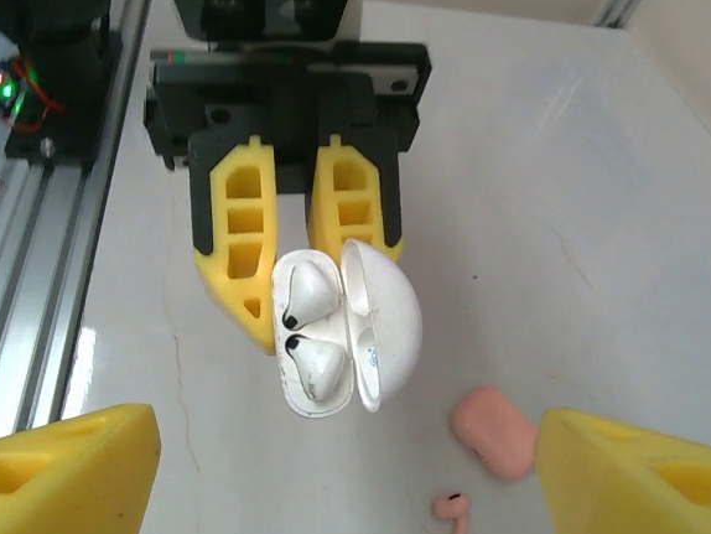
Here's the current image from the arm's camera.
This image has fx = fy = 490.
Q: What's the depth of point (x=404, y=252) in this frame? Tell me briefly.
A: Its depth is about 16.7 in.
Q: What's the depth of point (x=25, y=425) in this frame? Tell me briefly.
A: Its depth is about 11.5 in.
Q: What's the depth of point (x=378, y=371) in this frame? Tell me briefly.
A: Its depth is about 5.0 in.
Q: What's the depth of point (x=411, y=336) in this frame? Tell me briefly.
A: Its depth is about 5.1 in.
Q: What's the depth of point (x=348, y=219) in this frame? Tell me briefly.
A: Its depth is about 6.1 in.
